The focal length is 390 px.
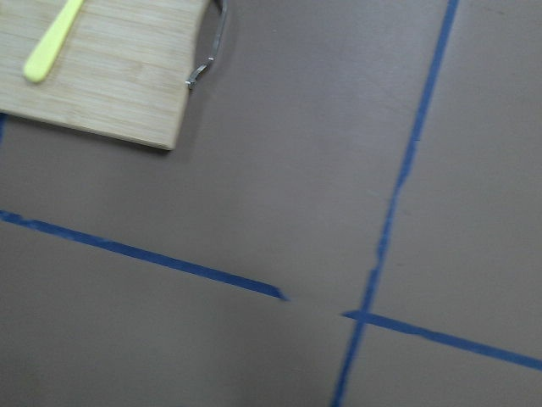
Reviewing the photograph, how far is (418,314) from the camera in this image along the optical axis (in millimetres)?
375

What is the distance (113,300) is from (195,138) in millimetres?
176

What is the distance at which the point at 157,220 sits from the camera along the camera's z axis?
0.380 metres

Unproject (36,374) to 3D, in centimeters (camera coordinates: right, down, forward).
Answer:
(-22.6, 16.6, 37.5)

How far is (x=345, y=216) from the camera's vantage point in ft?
1.244

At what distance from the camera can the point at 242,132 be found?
1.258 feet

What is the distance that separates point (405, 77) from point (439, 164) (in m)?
0.091

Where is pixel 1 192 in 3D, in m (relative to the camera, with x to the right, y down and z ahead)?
(-0.265, -0.010, 0.382)

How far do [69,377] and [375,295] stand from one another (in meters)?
0.305

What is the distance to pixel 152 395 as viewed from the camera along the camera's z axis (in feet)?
1.225

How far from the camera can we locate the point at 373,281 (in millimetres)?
376

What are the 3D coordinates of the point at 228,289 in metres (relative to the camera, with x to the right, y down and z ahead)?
(-0.042, 0.084, 0.377)

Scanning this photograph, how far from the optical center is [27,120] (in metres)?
0.386

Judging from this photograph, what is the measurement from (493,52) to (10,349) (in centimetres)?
55.3

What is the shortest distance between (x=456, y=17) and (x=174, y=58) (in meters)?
0.280

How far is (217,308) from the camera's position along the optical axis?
1.235 feet

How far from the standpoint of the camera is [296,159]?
1.253ft

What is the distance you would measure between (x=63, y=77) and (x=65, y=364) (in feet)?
0.902
